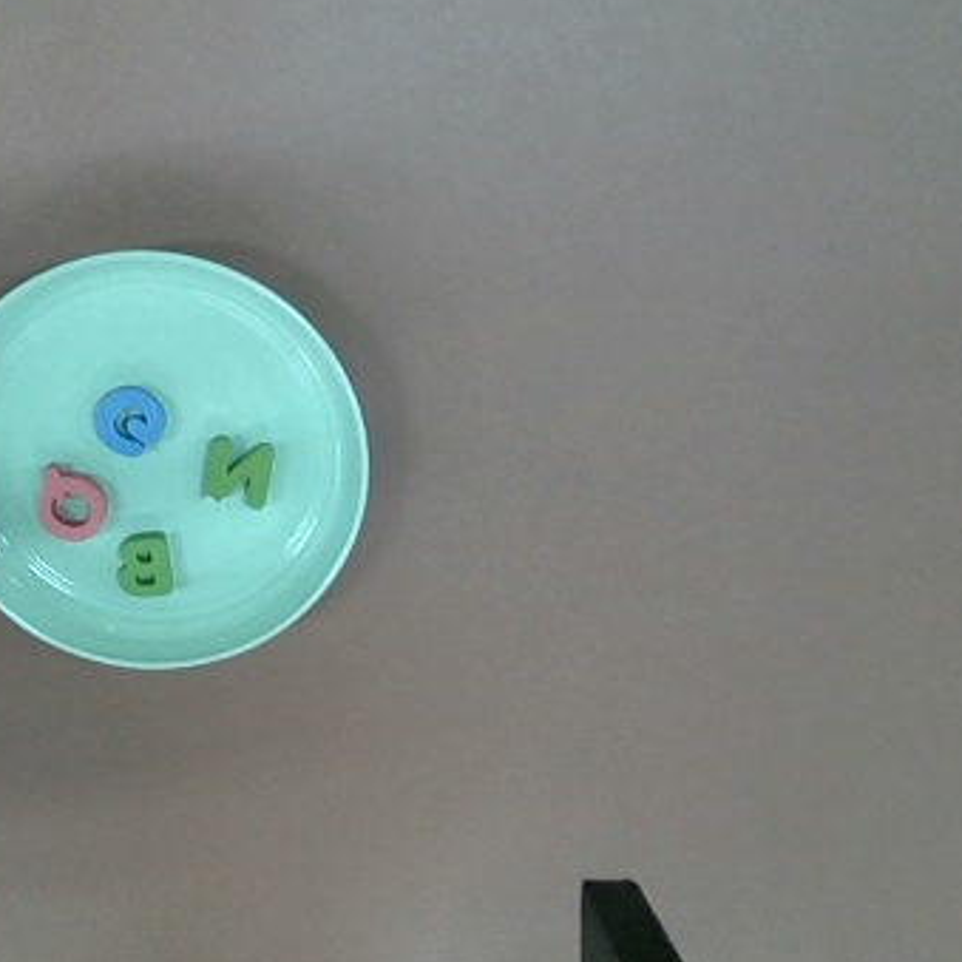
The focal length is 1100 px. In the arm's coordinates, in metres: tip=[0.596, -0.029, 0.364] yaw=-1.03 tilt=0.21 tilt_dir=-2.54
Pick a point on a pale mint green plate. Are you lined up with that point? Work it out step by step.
Pale mint green plate: pixel (239, 370)
Where the gripper would land: (288, 379)
Offset right in the picture ~ -0.023 m
Offset up in the picture ~ 0.004 m
Picture right, in the arm's axes = (cos(yaw), sin(yaw)) = (cos(-1.03), sin(-1.03)) = (0.515, -0.857)
Picture up, in the arm's axes = (-sin(yaw), cos(yaw)) = (0.857, 0.515)
Move = offset right * picture right + offset up * picture up = -0.023 * (0.515, -0.857) + 0.004 * (0.857, 0.515) = (-0.008, 0.022) m
New position = tip + move = (0.596, -0.029) + (-0.008, 0.022) = (0.588, -0.007) m
Length of the move = sqrt((-0.008)**2 + 0.022**2) = 0.023 m
Lined up (within 0.02 m)? 0.023 >= 0.02, so no
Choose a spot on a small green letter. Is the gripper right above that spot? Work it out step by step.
Small green letter: pixel (231, 472)
Where the gripper would land: (288, 379)
Offset right in the picture ~ -0.028 m
Offset up in the picture ~ -0.043 m
Picture right, in the arm's axes = (cos(yaw), sin(yaw)) = (cos(-1.03), sin(-1.03)) = (0.515, -0.857)
Picture up, in the arm's axes = (-sin(yaw), cos(yaw)) = (0.857, 0.515)
Move = offset right * picture right + offset up * picture up = -0.028 * (0.515, -0.857) + (-0.043) * (0.857, 0.515) = (-0.051, 0.002) m
New position = tip + move = (0.596, -0.029) + (-0.051, 0.002) = (0.545, -0.027) m
Length of the move = sqrt((-0.051)**2 + 0.002**2) = 0.051 m
Lined up (within 0.02 m)? 0.051 >= 0.02, so no
